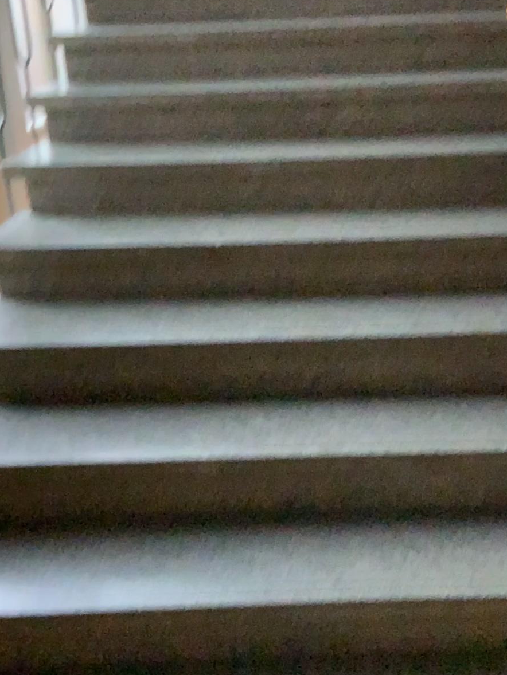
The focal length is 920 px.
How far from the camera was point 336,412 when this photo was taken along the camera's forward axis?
216 cm

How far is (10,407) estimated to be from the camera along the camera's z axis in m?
2.28

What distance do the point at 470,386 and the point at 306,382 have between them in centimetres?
40

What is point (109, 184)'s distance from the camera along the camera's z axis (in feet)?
9.07

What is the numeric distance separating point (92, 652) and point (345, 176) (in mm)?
1526

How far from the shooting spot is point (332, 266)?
2500 millimetres

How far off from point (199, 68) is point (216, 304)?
3.63 feet

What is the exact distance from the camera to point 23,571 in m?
1.90

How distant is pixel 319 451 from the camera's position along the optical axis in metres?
2.00

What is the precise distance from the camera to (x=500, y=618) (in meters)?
1.77

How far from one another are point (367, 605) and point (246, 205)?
135cm

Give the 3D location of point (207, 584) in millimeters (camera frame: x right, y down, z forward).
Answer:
(-90, 488, 1810)

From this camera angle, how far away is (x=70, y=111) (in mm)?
3042

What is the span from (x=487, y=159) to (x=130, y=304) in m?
1.10

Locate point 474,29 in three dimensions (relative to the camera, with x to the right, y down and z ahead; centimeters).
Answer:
(73, -102, 307)

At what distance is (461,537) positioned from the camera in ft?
6.30

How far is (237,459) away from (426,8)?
191 centimetres

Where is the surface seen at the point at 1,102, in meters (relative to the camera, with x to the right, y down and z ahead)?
(-0.91, -0.85, 3.44)
